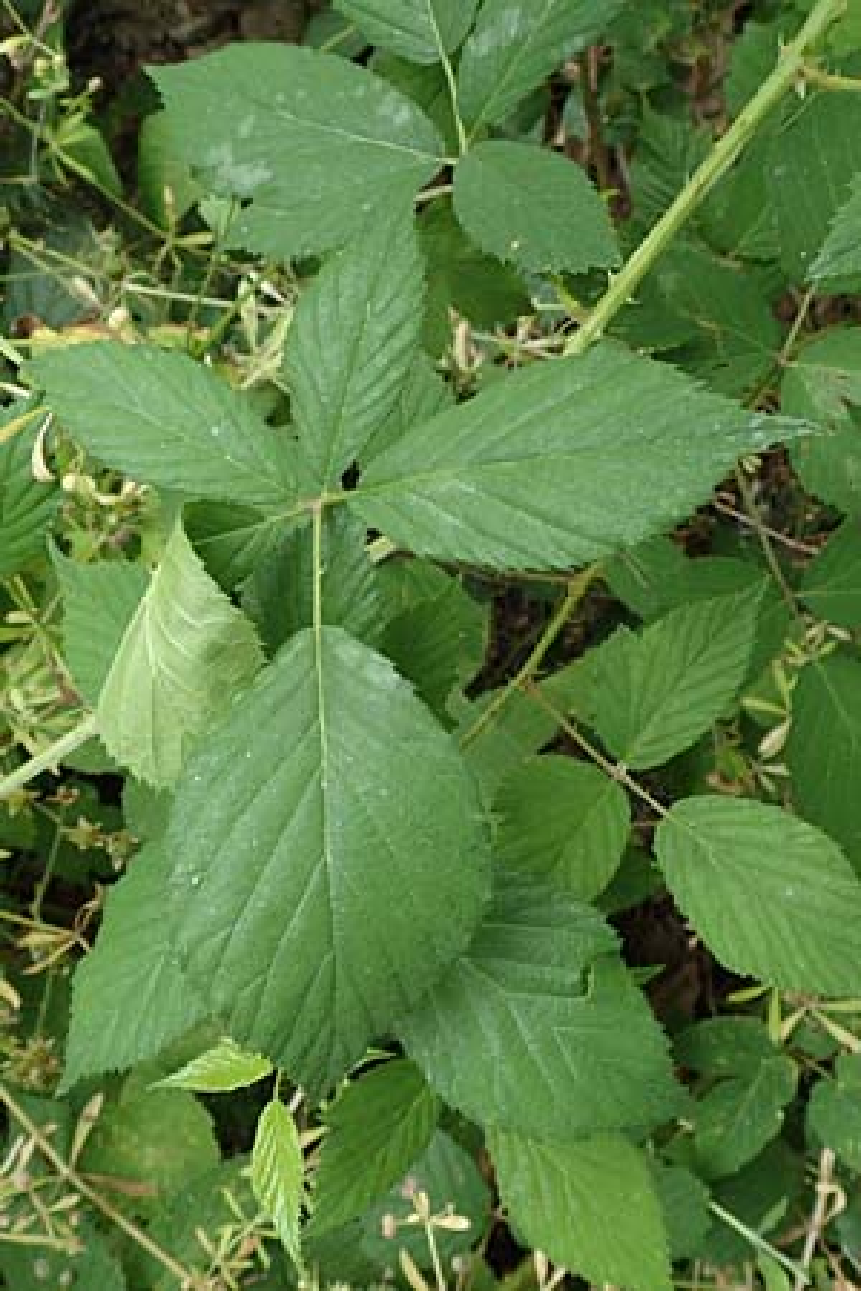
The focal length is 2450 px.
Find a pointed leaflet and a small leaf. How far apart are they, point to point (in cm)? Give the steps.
Pointed leaflet: at (325, 859), depth ≈ 47.6 cm
Small leaf: at (297, 142), depth ≈ 59.1 cm
Gap across the image ≈ 16.4 cm
Depth gap = 59.1 − 47.6 = 11.5 cm
Total distance = √(gap across the image² + depth gap²) = √(16.4² + 11.5²) = 20.0 cm
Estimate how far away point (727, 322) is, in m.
0.631
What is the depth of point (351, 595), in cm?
49.7
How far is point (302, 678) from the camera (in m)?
0.480
